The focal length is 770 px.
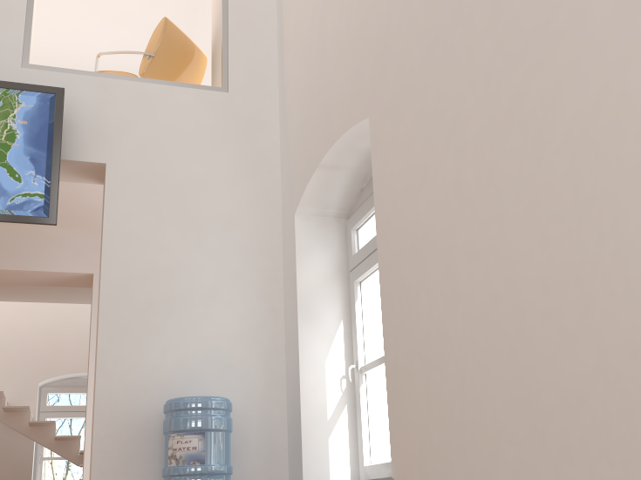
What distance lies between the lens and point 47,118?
15.1 feet

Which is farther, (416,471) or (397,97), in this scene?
(397,97)

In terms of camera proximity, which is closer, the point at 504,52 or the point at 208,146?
the point at 504,52

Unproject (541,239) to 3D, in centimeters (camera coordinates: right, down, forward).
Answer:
(63, 0, 218)

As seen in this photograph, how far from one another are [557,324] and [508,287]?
277mm

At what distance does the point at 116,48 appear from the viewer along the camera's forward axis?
5.16 metres

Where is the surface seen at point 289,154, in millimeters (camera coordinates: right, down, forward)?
(-195, -549, 4989)

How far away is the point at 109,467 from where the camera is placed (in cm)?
429

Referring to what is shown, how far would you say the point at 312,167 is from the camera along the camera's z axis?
176 inches

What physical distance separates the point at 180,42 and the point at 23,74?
1050mm

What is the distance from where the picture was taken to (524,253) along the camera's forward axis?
7.43 feet

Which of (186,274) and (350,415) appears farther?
(186,274)

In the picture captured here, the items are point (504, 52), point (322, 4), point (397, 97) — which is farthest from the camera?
point (322, 4)

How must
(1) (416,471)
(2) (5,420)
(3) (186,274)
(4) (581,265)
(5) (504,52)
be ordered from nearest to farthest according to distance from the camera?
1. (4) (581,265)
2. (5) (504,52)
3. (1) (416,471)
4. (3) (186,274)
5. (2) (5,420)

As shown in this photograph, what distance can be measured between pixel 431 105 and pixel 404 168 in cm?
32

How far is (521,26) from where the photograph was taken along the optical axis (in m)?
2.36

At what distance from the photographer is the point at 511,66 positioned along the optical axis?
2.40 metres

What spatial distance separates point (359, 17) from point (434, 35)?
947 mm

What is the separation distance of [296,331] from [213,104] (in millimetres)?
1675

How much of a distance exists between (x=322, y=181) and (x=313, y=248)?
46 cm

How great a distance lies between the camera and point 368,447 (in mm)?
4340

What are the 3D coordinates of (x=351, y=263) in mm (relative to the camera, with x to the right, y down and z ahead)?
(191, 144, 4697)

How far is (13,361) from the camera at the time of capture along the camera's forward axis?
10.3 meters
